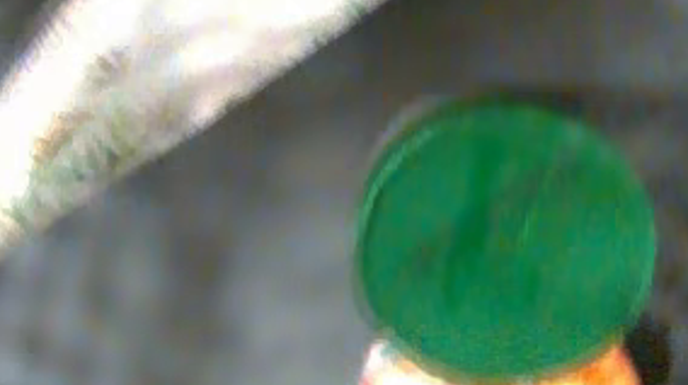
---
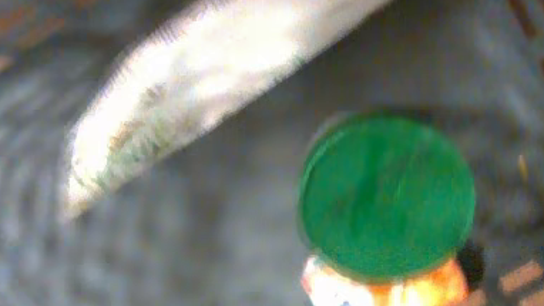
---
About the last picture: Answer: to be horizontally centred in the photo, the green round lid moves left.
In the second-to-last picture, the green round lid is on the right.
